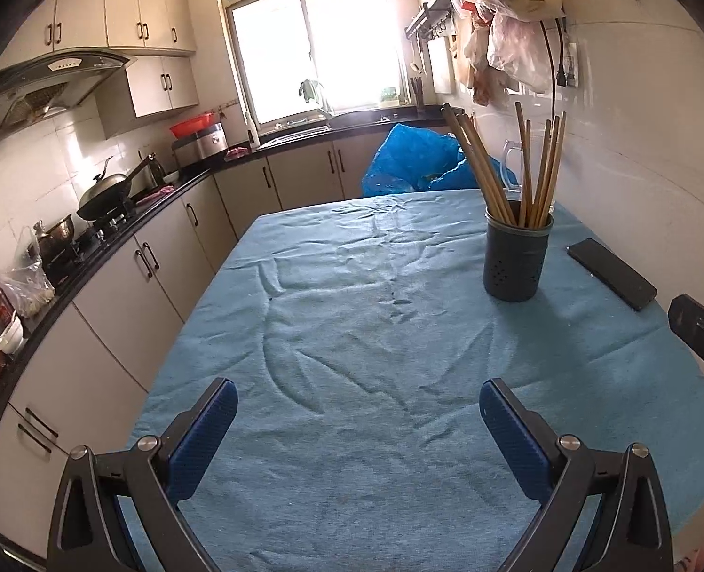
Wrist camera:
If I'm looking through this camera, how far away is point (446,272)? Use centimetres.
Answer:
Estimated at 37.7 centimetres.
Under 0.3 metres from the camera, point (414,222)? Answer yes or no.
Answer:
No.
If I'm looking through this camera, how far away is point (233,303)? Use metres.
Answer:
The camera is 0.404 metres from point (233,303).
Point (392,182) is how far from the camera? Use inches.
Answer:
It's 32.3 inches away.
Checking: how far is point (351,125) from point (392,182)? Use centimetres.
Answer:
Just about 88.5 centimetres.
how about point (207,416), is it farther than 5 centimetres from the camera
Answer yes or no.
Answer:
Yes.
